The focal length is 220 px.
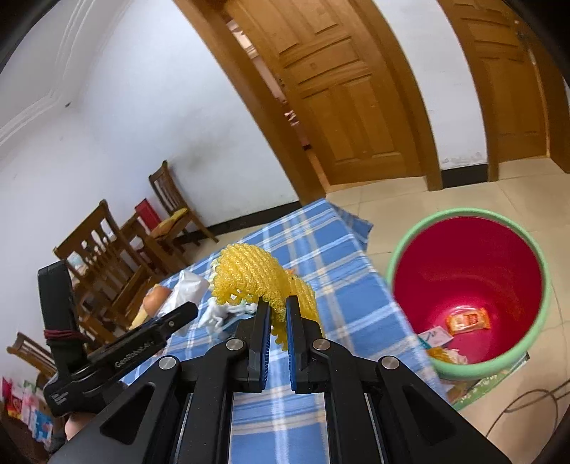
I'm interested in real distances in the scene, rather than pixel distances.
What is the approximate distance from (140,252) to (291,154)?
1.88 meters

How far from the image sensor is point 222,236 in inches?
83.40

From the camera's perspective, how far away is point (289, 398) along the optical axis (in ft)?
0.61

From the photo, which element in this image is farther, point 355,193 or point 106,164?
point 106,164

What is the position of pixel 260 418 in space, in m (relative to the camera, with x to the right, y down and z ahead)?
(-0.020, 0.182, 0.177)

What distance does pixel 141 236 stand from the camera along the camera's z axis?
1277 millimetres

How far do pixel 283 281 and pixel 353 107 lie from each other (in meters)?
1.49

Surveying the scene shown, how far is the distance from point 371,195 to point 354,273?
4.266 ft

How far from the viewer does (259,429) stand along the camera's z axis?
166mm

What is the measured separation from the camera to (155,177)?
5.927 ft

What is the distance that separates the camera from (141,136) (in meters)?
1.57

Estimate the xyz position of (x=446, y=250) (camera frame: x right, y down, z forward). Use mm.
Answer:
(281, 11, 294)

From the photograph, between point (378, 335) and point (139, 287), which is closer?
point (378, 335)

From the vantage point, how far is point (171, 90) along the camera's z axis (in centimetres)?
120.4

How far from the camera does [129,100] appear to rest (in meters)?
1.32

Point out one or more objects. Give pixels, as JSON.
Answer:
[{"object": "bin", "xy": [470, 271]}, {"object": "yellow foam net", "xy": [257, 275]}, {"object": "orange wrapper", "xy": [469, 320]}]

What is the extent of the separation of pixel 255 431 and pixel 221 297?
0.17 meters

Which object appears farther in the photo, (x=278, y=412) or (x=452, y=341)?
(x=452, y=341)
